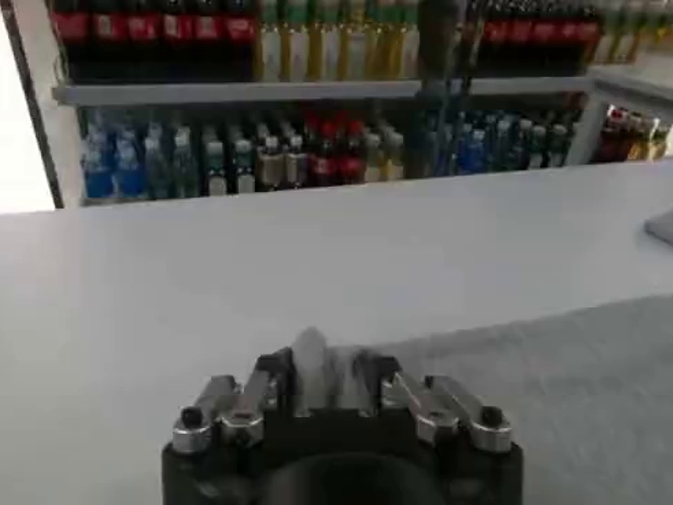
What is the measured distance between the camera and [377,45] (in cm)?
112.2

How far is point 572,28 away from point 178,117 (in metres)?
1.053

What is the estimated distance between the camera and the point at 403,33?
3.745 feet

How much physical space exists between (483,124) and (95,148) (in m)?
1.035

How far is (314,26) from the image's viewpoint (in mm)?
1068

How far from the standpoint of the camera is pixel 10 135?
1483mm

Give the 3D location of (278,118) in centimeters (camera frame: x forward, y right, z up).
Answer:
(114.6, -14.8, 33.9)

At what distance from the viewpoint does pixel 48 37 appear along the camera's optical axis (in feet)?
2.971

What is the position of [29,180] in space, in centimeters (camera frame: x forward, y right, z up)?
(158.4, -113.9, 26.8)

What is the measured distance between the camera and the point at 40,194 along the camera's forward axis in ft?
5.261

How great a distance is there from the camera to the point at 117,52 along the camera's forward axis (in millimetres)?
934

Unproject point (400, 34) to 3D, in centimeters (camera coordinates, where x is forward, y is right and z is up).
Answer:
(114.7, 15.8, 54.1)

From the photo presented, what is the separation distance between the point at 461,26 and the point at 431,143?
0.288m

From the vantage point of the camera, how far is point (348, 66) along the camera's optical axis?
1.112 m

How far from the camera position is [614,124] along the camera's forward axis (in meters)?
1.488
